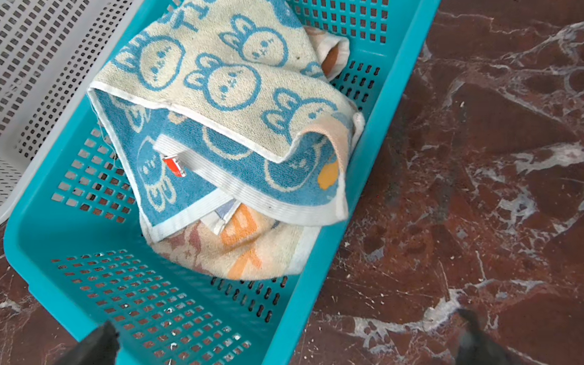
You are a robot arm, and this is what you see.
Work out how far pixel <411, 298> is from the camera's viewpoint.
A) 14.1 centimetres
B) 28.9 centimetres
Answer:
B)
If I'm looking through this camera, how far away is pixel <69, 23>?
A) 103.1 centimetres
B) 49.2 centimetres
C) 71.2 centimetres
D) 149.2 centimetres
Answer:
B)
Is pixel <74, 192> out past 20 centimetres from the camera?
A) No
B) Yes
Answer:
B)
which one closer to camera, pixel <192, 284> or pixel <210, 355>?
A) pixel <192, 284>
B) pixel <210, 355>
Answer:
B)
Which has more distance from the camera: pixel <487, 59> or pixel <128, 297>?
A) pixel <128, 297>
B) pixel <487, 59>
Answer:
B)
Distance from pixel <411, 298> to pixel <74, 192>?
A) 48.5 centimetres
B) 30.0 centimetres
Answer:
B)
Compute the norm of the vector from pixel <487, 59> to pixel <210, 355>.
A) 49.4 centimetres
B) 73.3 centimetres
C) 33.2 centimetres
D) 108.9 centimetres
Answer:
C)
